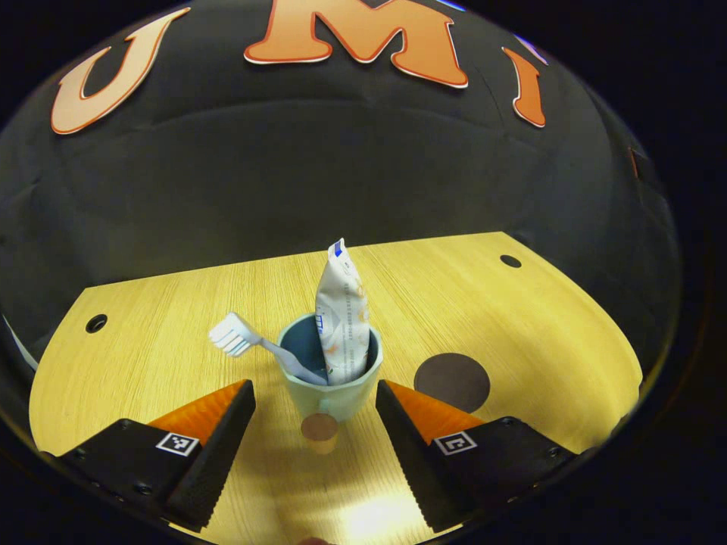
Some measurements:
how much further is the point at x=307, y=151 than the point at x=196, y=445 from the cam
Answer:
approx. 0.286 m
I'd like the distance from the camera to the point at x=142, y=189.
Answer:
approx. 0.244 m
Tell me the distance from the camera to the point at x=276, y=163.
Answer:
approx. 0.328 m
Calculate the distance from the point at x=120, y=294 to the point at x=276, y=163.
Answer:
approx. 0.436 m
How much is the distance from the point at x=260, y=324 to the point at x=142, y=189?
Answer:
approx. 0.323 m
